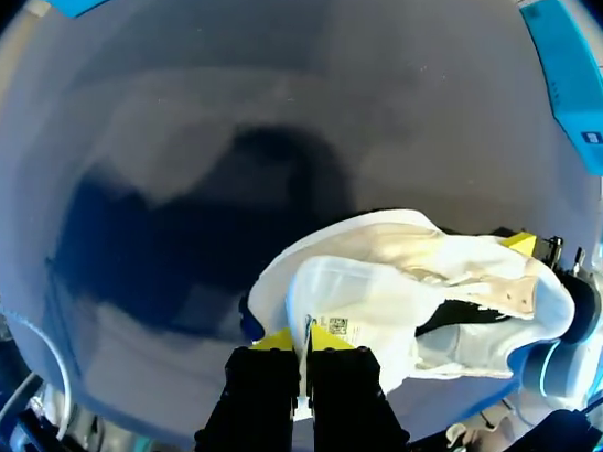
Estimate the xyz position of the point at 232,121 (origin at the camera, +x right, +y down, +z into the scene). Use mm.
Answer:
(-49, -75, 150)

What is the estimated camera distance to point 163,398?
18.2cm

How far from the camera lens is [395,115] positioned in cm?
16.1

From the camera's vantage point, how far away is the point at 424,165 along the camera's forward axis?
0.170m

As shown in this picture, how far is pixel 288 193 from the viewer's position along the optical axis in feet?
0.533

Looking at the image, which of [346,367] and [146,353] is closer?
[346,367]

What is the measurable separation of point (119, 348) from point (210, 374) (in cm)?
10.9

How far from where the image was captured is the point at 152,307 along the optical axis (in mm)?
164

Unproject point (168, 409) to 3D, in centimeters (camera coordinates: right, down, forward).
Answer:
(-16.7, 22.4, 18.5)

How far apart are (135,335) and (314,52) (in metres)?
0.299

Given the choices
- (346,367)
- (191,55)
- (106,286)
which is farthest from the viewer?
(106,286)

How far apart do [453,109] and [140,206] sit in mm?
283

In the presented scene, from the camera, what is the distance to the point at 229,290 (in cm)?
16.9

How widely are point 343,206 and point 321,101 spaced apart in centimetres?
8.0

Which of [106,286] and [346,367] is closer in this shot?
[346,367]

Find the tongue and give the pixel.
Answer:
(338, 297)

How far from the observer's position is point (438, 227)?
0.594 feet

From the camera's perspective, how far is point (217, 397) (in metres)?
0.186
